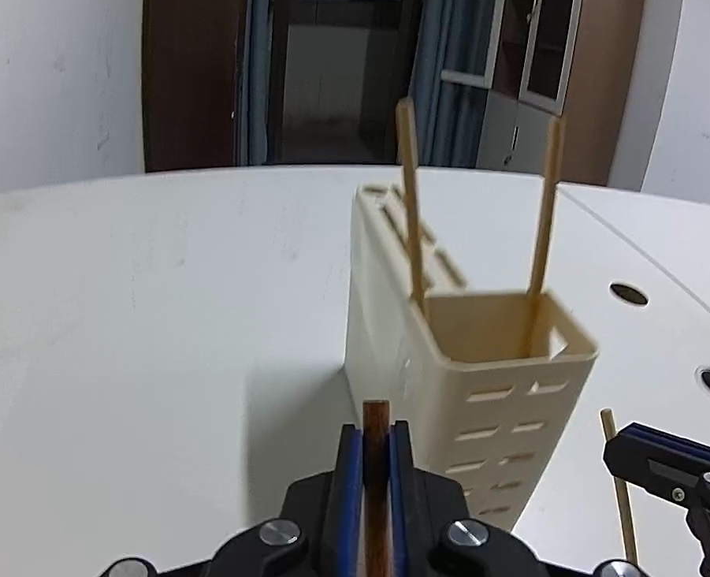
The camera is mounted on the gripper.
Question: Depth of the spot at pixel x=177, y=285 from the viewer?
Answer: It's about 49.4 cm away.

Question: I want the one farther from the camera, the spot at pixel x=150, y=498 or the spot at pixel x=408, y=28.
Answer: Probably the spot at pixel x=408, y=28.

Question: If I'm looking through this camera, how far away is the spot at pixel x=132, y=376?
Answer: Estimated at 36.9 cm.

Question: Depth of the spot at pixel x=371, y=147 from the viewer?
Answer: Its depth is about 329.0 cm.

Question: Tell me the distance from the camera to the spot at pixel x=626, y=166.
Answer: Roughly 203.0 cm.

